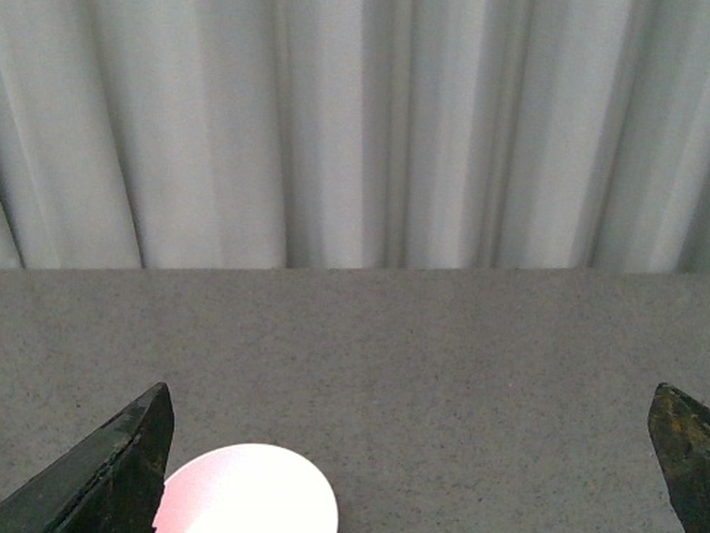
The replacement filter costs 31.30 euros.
How much distance separates the camera from the point at 458,218? Give it in cm. Just the number. -> 69.0
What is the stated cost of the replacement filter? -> 31.30 euros
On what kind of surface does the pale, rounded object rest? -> A grey, speckled surface
90cm — is the curtain at 352,85 closer than that to the camera? -> yes
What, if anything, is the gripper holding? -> The gripper does not appear to be holding anything.
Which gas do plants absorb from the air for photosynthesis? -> Carbon dioxide
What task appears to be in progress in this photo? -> The photo does not make a specific task clear.
How far does the point at 50,224 lie from the point of view of this shot? Give it in cm. Just the number. -> 65.3
distance camera the spot at 239,524
Give it in cm. Just the number. -> 40.3
